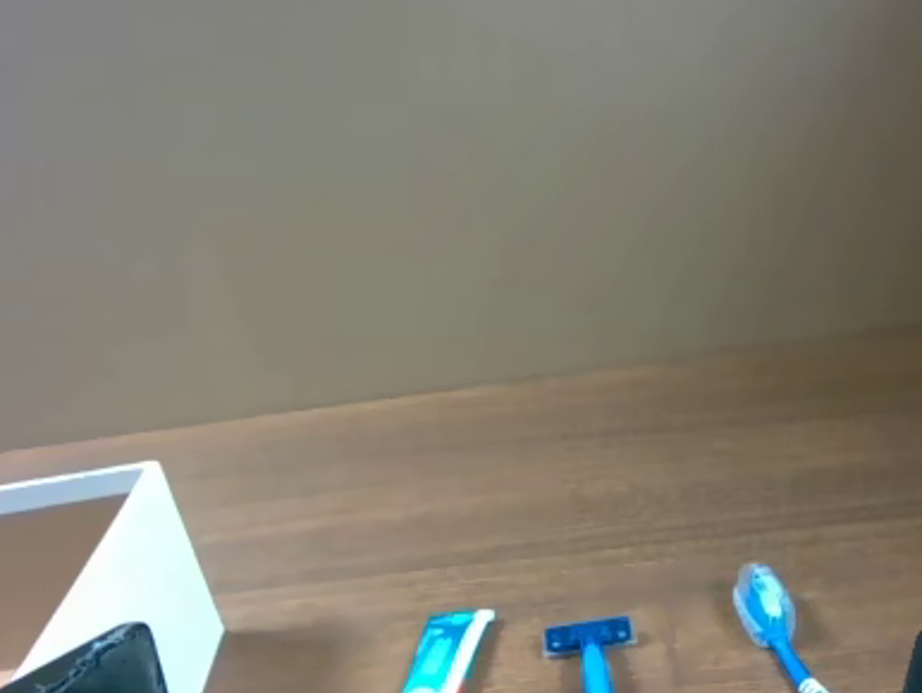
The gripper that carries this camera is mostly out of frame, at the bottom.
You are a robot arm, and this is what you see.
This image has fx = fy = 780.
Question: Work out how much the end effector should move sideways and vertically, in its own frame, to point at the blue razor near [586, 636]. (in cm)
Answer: right by 1.3 cm, down by 18.1 cm

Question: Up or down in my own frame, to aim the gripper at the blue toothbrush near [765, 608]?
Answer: down

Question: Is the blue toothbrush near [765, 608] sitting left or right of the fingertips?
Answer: right

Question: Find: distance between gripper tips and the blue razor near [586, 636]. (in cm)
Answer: 27.0 cm

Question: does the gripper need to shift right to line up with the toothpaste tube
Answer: nope

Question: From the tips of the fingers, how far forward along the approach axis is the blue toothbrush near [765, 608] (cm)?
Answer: 19.7 cm

